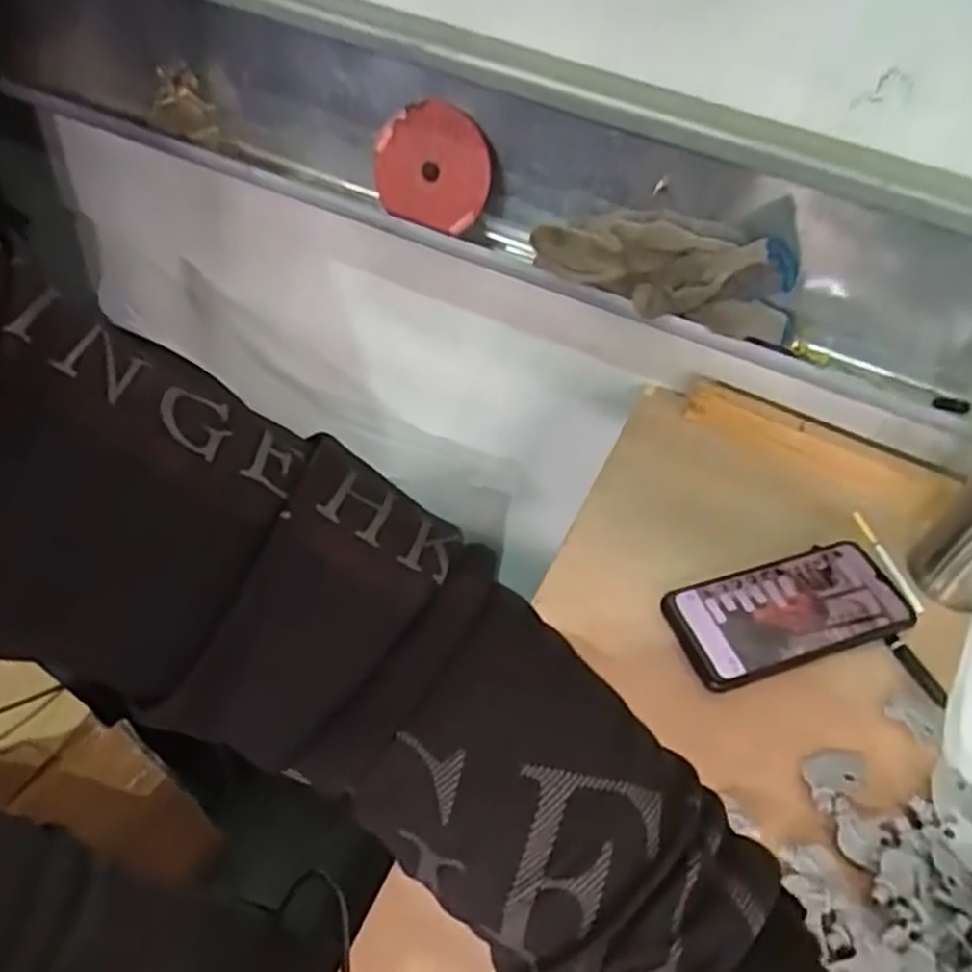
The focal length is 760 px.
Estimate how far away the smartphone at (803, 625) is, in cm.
52.5
